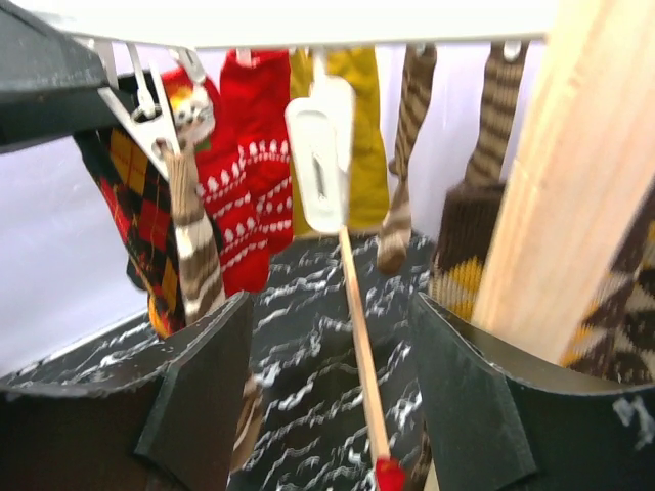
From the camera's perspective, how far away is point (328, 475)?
45.3cm

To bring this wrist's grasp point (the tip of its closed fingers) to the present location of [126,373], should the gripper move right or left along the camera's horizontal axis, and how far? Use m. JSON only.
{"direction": "left", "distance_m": 0.038}

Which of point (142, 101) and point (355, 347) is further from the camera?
point (355, 347)

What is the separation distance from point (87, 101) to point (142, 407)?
7.61 inches

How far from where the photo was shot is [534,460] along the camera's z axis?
0.06m

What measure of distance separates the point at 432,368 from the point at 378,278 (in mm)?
599

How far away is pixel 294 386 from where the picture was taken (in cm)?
54.5

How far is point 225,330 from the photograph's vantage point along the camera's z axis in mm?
115

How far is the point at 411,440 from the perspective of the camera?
18.90 inches

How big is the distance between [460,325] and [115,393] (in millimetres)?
82

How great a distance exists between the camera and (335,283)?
701mm

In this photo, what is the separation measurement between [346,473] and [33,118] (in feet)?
1.45

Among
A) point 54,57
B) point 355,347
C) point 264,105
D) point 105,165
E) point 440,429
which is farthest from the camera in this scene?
point 355,347

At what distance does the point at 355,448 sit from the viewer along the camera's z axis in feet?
1.56

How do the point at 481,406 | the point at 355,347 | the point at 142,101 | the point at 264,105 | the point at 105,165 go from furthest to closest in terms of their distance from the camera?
the point at 355,347, the point at 264,105, the point at 105,165, the point at 142,101, the point at 481,406

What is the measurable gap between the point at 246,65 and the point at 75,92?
0.800 feet

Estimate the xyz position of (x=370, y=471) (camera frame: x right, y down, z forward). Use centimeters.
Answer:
(4.5, 25.2, 45.4)

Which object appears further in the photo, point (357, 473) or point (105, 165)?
point (357, 473)

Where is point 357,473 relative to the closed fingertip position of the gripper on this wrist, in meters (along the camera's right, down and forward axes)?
(0.032, 0.235, 0.304)

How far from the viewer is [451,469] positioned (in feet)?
0.32

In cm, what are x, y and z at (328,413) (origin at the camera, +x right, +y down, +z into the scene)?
(-0.5, 21.0, 51.1)

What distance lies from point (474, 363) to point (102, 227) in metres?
0.66

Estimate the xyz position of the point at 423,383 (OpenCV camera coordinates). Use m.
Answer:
(0.029, 0.042, 0.127)

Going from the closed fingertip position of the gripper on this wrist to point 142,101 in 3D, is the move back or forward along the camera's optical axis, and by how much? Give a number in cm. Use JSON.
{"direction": "forward", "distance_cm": 3.5}

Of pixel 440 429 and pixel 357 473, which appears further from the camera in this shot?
pixel 357 473

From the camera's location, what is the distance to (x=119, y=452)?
0.196ft

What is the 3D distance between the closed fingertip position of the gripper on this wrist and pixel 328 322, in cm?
49.3
